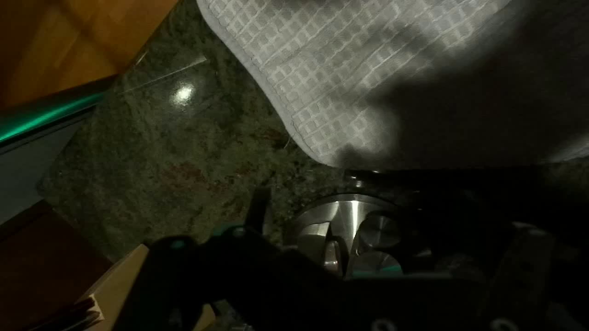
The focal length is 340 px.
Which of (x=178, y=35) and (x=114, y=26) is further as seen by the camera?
(x=114, y=26)

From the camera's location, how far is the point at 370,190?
410 millimetres

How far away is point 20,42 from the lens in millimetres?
1592

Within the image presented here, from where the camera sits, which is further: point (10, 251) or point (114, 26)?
point (114, 26)

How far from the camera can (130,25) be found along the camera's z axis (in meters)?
1.399

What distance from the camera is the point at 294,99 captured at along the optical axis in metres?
0.364

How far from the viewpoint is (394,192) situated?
1.321ft

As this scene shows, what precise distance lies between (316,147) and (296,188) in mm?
89

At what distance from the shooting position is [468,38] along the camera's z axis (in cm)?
30.4

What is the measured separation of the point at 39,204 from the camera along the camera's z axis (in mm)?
565

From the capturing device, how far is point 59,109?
0.721 metres

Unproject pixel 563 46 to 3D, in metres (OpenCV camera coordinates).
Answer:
(0.225, -0.102, 0.286)

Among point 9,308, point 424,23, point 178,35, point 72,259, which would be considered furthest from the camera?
point 72,259

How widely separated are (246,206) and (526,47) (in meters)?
0.358

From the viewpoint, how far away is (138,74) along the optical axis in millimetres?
416

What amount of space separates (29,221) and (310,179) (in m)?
0.469

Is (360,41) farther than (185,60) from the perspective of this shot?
No

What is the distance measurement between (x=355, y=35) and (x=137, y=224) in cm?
43.8

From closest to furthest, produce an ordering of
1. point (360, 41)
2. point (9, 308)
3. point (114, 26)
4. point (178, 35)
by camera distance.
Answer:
point (360, 41), point (178, 35), point (9, 308), point (114, 26)

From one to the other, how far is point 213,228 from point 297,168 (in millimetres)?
176

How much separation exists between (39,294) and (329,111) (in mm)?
510

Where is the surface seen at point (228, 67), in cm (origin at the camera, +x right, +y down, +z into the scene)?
(-7.7, -11.3, 38.2)

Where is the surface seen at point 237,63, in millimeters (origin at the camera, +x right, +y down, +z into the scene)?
(-66, -115, 378)
